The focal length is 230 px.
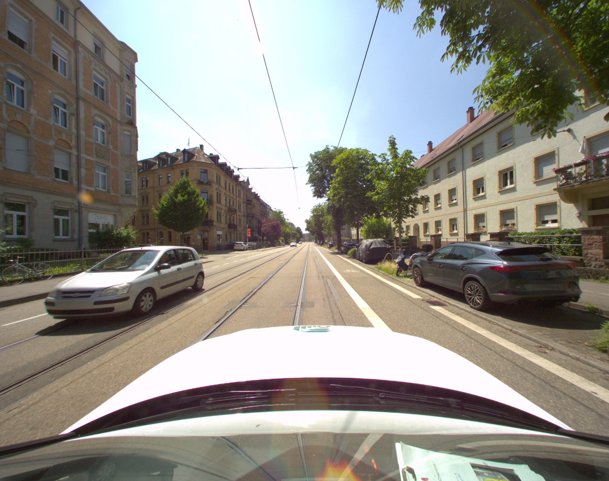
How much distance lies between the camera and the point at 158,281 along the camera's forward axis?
214 inches

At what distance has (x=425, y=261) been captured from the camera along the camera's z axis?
7.34 m

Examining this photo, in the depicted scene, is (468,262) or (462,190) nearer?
(468,262)

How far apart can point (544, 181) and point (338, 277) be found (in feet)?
49.0

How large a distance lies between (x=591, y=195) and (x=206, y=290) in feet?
61.9

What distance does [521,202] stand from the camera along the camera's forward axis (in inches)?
619

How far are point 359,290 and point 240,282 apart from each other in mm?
4415

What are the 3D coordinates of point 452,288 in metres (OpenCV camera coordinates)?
(3.80, 1.30, 6.01)

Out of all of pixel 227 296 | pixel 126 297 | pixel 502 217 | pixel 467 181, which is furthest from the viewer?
pixel 467 181

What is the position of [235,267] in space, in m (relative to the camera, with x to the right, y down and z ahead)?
(-4.65, 1.75, 14.41)

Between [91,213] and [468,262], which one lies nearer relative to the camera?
[468,262]

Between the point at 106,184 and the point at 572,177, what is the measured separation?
3275cm

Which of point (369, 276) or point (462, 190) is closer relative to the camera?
point (369, 276)

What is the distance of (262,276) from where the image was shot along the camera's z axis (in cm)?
1017

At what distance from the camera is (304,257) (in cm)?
2175

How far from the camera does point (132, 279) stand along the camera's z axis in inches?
200

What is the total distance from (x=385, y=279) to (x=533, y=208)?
516 inches

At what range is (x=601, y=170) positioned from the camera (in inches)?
422

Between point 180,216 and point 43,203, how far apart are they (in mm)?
10860

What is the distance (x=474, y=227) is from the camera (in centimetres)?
2018

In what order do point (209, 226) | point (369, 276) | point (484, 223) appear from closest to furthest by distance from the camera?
point (369, 276) → point (484, 223) → point (209, 226)

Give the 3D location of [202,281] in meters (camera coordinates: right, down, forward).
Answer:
(-3.61, 1.42, 7.73)

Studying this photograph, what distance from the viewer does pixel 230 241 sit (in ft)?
166
